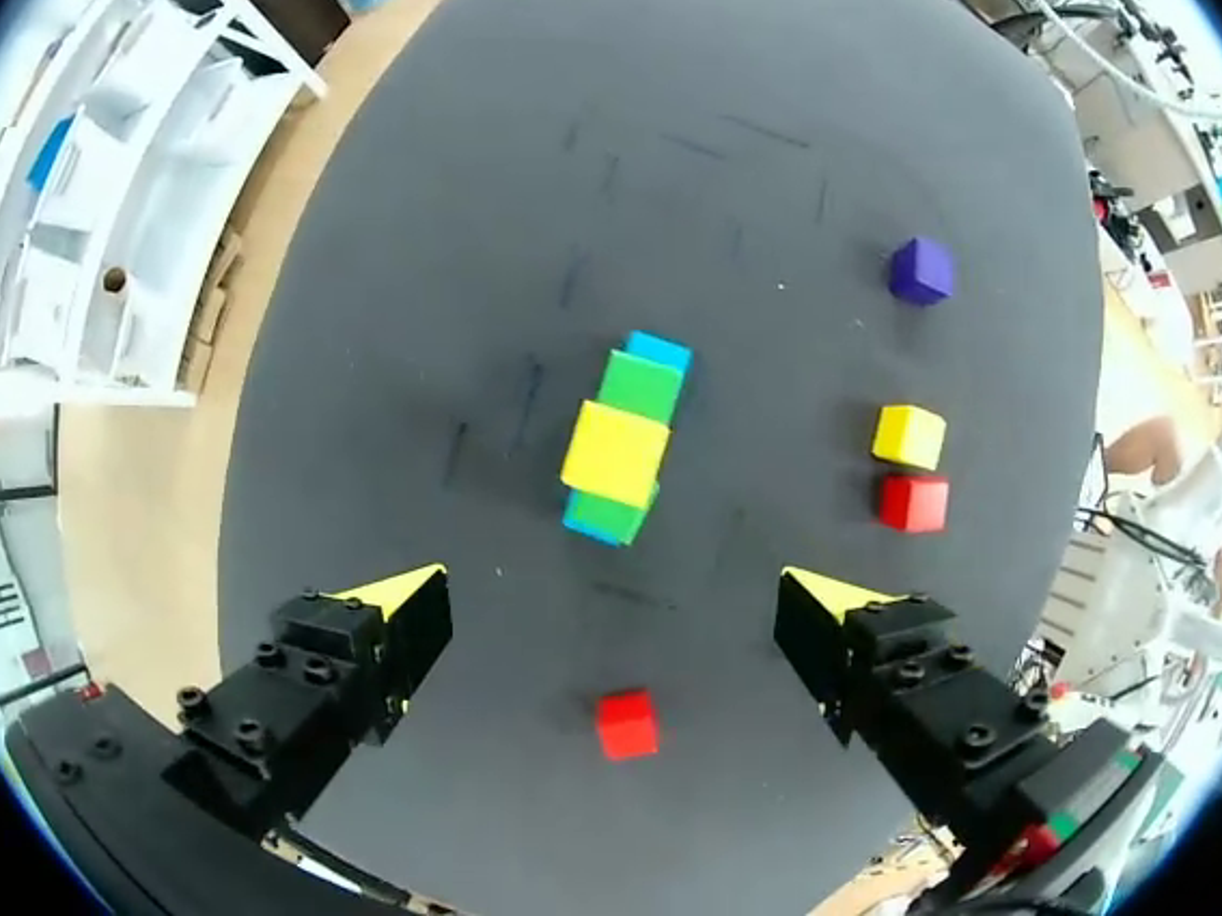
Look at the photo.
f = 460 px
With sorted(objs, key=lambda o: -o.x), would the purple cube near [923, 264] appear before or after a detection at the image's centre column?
before
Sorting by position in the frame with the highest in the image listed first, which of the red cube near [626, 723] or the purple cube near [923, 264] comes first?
the purple cube
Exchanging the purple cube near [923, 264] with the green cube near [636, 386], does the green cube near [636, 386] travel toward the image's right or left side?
right
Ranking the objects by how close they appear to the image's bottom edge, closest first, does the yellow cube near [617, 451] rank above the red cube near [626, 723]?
no
